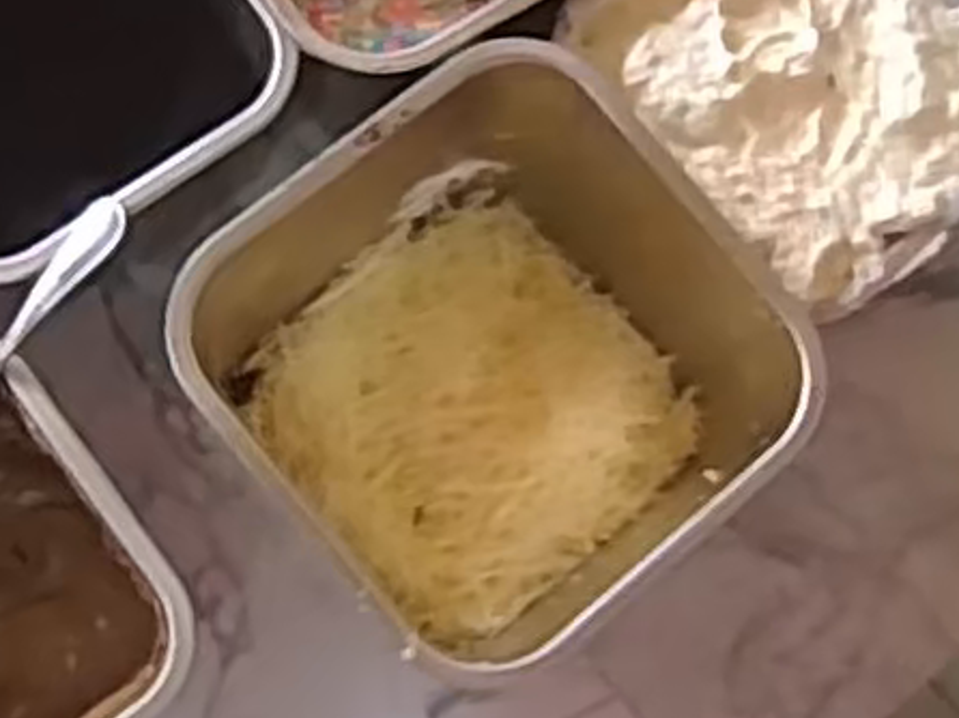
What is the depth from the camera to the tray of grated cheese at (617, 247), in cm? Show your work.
Edge pixels: (323, 151), (664, 567)
True size parallel to the image plane ≈ 15.8 cm
Size in pixels = √((664 − 323)² + (567 − 151)²) = 538 px
Focal length ≈ 1490 px
Depth = focal length × true size ÷ size in pixels = 1490 × 15.8 ÷ 538 = 43.8 cm
